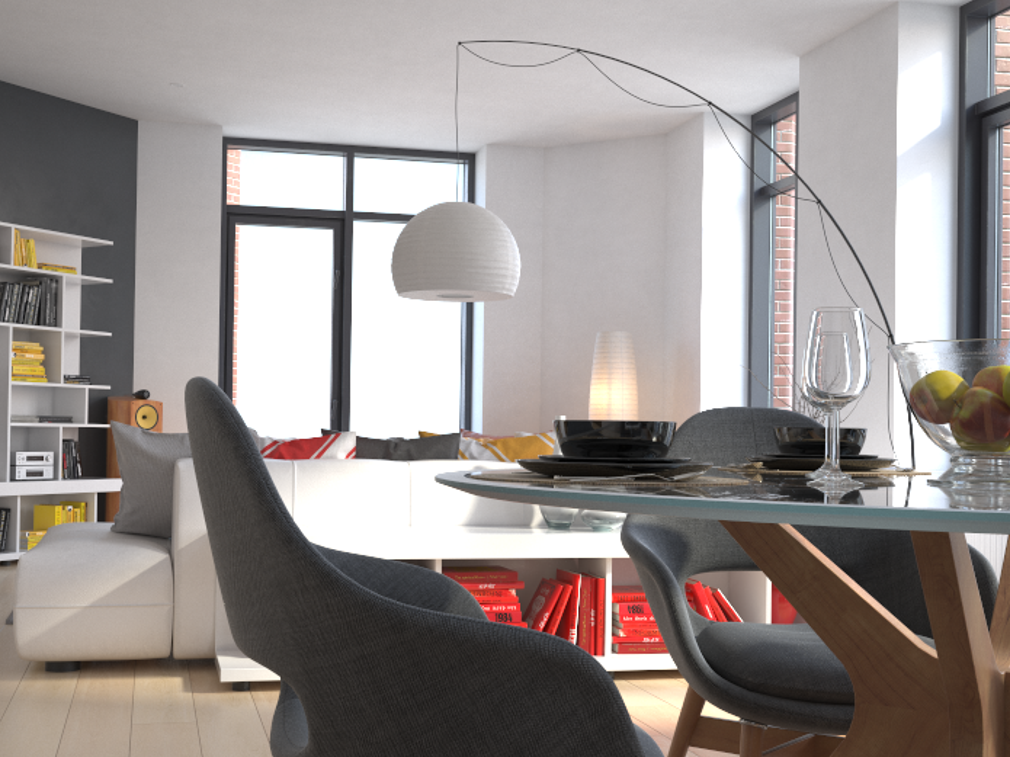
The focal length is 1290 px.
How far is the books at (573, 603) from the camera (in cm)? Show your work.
Edge pixels: (569, 570), (565, 639)
Physical span: about 23.7 cm
Span in pixels = sqrt((569 - 565)^2 + (639 - 570)^2) = 69 px
Distance = focal length * physical span / span in pixels = 1290 * 23.7 / 69 = 443.1 cm
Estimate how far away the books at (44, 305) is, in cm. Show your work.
Edge pixels: (40, 277), (40, 325)
Physical span: about 30.4 cm
Span in pixels = 325 - 277 = 48 px
Distance = focal length * physical span / span in pixels = 1290 * 30.4 / 48 = 817.0 cm
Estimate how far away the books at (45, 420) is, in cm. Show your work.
Edge pixels: (10, 419), (73, 420)
Physical span: about 39.9 cm
Span in pixels = sqrt((73 - 10)^2 + (420 - 419)^2) = 63 px
Distance = focal length * physical span / span in pixels = 1290 * 39.9 / 63 = 817.0 cm
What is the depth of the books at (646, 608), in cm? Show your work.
Edge pixels: (613, 610), (693, 609)
Physical span: about 28.2 cm
Span in pixels = sqrt((693 - 613)^2 + (610 - 609)^2) = 80 px
Distance = focal length * physical span / span in pixels = 1290 * 28.2 / 80 = 454.7 cm
